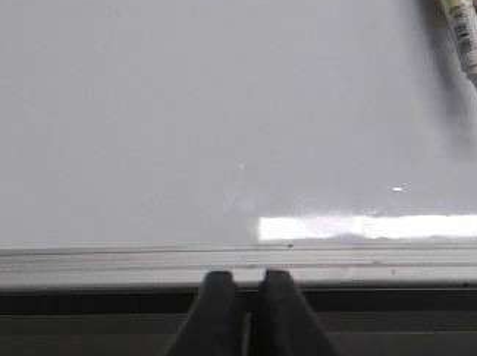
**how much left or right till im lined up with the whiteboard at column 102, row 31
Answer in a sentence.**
The side-to-side move that centers the gripper on the whiteboard at column 102, row 31 is 69 millimeters left.

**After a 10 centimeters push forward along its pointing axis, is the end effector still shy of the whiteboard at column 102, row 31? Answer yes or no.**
Yes

